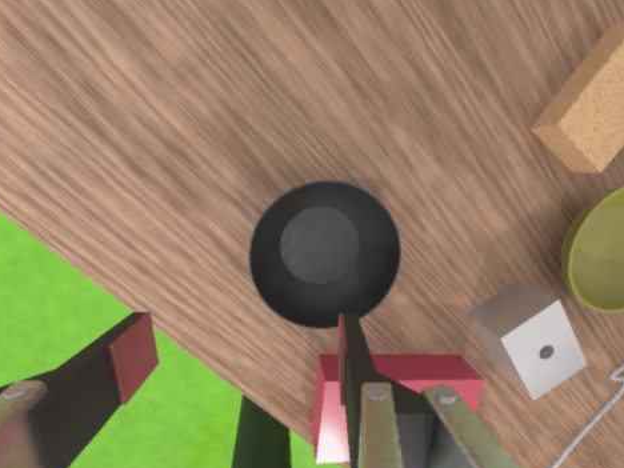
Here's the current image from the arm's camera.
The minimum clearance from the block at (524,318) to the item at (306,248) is 4 inches.
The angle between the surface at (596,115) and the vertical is 90°.
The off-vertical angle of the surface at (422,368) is 0°.
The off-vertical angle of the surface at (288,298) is 32°.
